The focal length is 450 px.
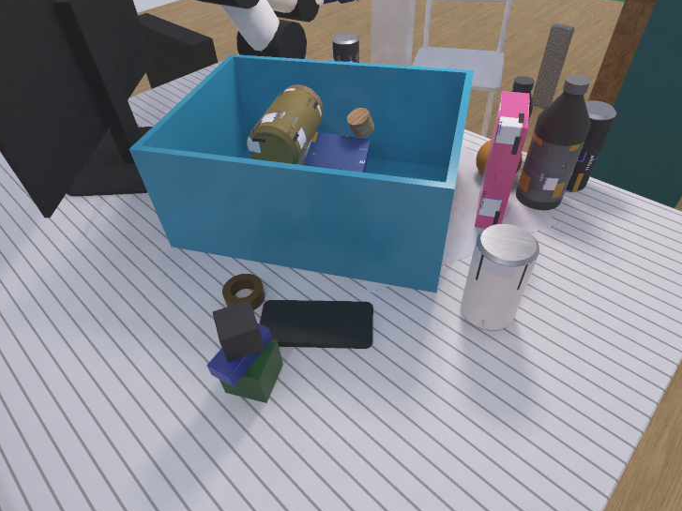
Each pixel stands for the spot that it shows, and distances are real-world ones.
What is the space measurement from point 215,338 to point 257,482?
187 mm

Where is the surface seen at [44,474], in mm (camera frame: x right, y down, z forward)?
(-302, 223, 453)

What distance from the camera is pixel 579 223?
2.253ft

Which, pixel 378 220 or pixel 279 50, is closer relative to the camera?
pixel 378 220

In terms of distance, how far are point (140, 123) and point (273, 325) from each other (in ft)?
2.119

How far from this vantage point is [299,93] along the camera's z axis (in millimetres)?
646

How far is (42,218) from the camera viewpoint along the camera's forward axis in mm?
749

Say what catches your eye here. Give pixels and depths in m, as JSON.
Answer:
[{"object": "box", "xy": [503, 157], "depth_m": 0.597}, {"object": "phone", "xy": [319, 323], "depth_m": 0.564}, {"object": "cylinder", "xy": [360, 123], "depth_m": 0.653}]

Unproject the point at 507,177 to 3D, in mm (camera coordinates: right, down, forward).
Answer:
(226, -105, 615)

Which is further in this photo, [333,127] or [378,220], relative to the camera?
[333,127]

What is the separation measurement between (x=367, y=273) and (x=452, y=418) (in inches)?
8.49

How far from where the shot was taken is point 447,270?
630 mm

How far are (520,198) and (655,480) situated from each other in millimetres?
1126

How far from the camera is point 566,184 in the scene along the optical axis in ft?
2.245

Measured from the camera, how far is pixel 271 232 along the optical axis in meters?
0.603

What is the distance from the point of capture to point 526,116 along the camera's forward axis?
0.581 m

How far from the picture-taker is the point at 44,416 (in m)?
0.498

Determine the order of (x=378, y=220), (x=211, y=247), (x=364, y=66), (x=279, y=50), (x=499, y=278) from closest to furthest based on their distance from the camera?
(x=499, y=278) < (x=378, y=220) < (x=211, y=247) < (x=364, y=66) < (x=279, y=50)
